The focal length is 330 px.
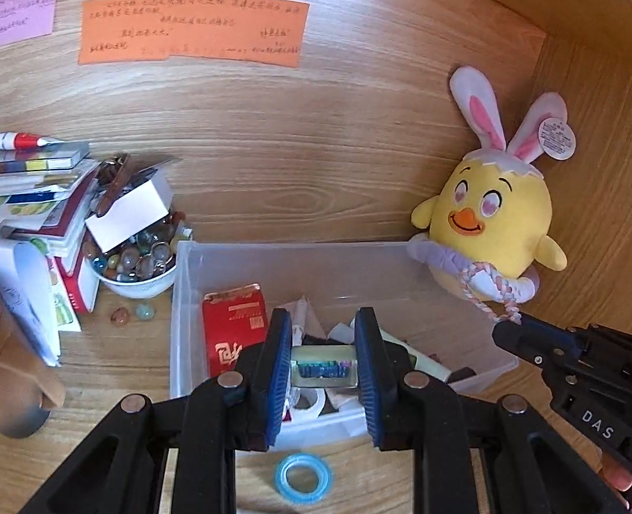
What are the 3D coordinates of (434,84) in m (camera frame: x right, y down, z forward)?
(0.133, -0.193, 0.310)

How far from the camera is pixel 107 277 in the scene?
24.0 cm

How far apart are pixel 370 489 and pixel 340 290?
201mm

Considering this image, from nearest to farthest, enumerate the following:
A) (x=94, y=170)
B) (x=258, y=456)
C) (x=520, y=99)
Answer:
(x=258, y=456)
(x=94, y=170)
(x=520, y=99)

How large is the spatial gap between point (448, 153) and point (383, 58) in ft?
0.53

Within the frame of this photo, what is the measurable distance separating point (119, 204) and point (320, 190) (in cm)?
22.0

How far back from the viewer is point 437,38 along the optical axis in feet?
0.89

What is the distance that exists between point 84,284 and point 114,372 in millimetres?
83

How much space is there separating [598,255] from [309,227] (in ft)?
1.18

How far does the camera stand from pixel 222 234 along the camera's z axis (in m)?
0.36

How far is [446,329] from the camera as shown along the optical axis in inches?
13.13

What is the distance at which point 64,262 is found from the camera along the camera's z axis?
0.685ft

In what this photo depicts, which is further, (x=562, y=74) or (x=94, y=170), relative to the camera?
(x=562, y=74)

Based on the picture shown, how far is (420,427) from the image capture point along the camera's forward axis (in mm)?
63

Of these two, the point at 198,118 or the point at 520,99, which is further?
the point at 520,99

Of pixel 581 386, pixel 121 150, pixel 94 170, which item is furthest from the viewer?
pixel 121 150

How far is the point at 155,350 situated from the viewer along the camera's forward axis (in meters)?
0.26

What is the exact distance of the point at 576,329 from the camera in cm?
16.1

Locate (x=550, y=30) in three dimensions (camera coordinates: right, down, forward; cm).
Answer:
(30.4, -28.6, 25.7)

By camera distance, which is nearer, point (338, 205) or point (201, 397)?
point (201, 397)

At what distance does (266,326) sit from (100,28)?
30.0cm

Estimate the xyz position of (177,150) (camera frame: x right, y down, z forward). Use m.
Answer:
(-0.137, -0.102, 0.287)

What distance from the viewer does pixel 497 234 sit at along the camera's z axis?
299 millimetres
